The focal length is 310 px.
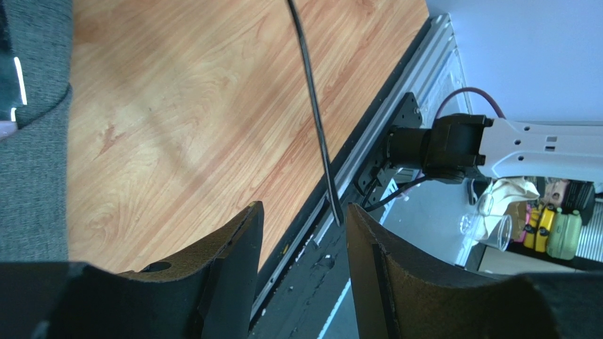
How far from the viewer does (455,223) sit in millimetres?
747

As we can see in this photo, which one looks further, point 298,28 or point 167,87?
point 298,28

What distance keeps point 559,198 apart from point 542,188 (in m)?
2.670

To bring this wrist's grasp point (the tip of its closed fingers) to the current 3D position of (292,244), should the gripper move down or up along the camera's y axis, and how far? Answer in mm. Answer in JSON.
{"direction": "down", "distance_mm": 71}

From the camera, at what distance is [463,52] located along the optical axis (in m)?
0.638

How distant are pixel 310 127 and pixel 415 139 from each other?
0.551ft

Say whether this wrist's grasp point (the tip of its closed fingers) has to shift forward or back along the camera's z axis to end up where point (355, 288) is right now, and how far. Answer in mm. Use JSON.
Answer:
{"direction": "back", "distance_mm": 31}

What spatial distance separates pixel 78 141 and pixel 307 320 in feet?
1.093

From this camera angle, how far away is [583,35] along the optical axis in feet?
1.664

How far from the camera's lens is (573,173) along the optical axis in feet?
1.024

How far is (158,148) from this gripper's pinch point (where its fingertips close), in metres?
0.166

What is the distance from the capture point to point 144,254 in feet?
0.842

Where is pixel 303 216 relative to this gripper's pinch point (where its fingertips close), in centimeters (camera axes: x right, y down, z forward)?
(-0.2, 3.6, 23.8)

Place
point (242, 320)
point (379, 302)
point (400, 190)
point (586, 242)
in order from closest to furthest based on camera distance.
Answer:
point (379, 302), point (242, 320), point (400, 190), point (586, 242)

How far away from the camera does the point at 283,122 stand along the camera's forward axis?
1.125ft

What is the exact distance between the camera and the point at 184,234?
27.9 centimetres

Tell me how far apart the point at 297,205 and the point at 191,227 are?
5.23 inches

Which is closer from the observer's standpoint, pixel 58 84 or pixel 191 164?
pixel 58 84

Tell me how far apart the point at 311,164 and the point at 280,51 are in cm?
13.7

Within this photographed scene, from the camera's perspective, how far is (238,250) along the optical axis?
93 mm

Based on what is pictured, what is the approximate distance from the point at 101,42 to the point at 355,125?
0.310m

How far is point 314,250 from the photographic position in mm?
401

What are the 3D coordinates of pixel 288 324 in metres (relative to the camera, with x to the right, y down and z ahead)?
(-0.022, 0.191, 0.382)

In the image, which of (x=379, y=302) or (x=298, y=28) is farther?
(x=298, y=28)

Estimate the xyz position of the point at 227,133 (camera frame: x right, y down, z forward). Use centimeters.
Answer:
(-7.6, -3.8, 29.7)

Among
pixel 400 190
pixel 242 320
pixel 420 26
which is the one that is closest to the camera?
pixel 242 320

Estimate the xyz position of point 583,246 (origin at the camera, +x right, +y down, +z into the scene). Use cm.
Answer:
(294.2, 78.3, 320.1)
